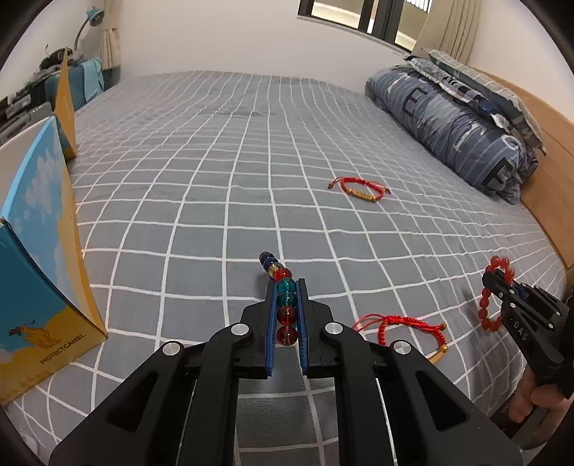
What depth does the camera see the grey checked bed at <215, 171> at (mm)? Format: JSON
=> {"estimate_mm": 274}
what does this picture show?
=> Black robot-style grippers working over a grey grid-patterned bed with a few red and multicoloured bracelet-like items on it.
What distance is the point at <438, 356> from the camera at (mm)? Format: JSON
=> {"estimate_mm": 131}
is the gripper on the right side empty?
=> No, it's holding red beads.
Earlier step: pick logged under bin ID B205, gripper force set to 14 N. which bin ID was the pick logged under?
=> B205
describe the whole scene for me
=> A bed with a dark grey sheet and a white grid pattern fills most of the view, with folded patterned bedding near the far right side. Several beaded or corded bracelet-like items lie on it, and a black gripper at the right is holding a red beaded one. A blue and tan box stands at the left edge, and black gripper jaws reach in from the bottom.
